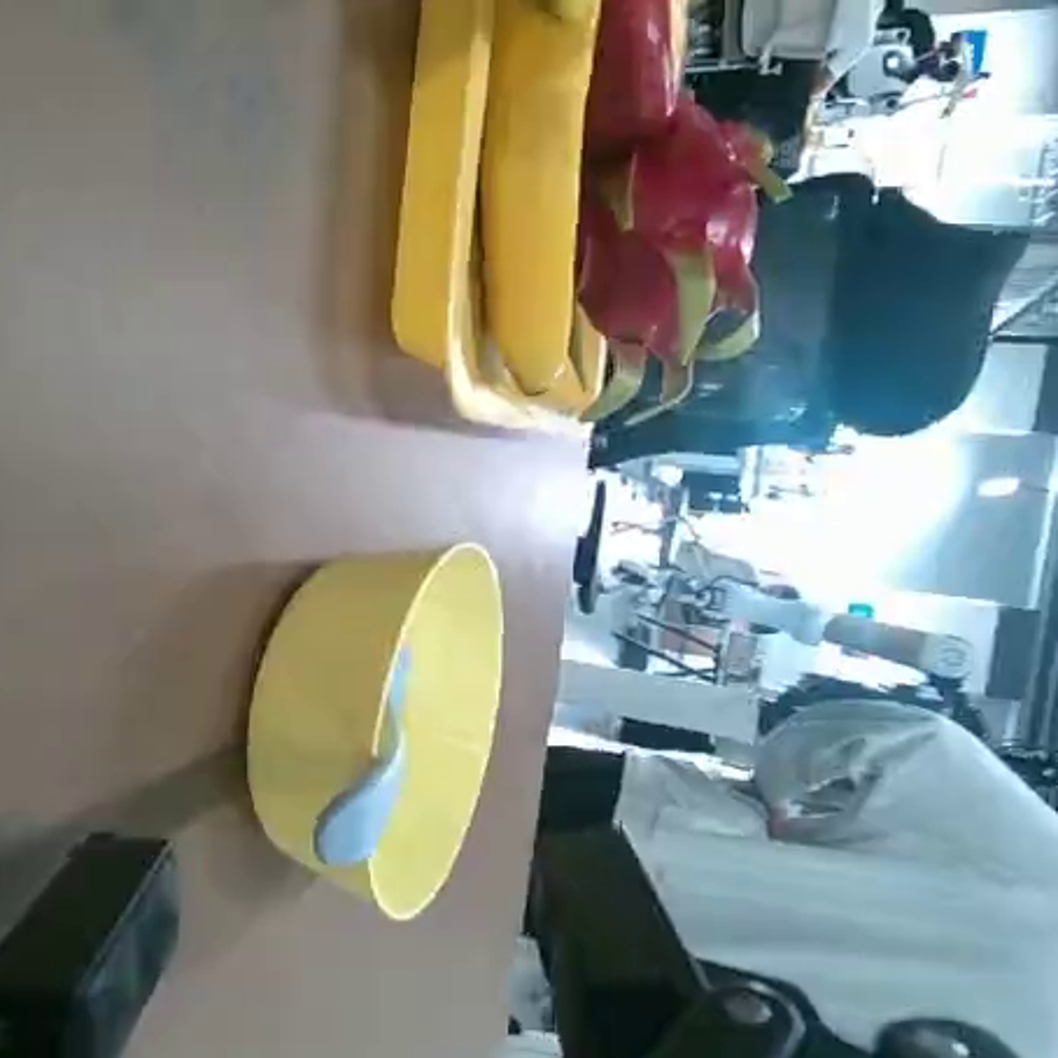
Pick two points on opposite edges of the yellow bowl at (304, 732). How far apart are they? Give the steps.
Real size ≈ 9.6 cm
Opposite edges: (346, 887), (397, 556)
Apparent size = sqrt((397 - 346)^2 + (887 - 556)^2) = 335 px
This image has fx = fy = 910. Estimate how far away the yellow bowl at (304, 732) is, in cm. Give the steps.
Depth = focal length * real size / apparent size = 910 * 9.6 / 335 = 26.1 cm
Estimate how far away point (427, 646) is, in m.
0.324
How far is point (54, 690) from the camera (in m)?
0.189
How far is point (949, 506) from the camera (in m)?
5.934
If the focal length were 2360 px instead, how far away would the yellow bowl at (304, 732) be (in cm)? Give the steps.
Depth = focal length * real size / apparent size = 2360 * 9.6 / 335 = 67.6 cm
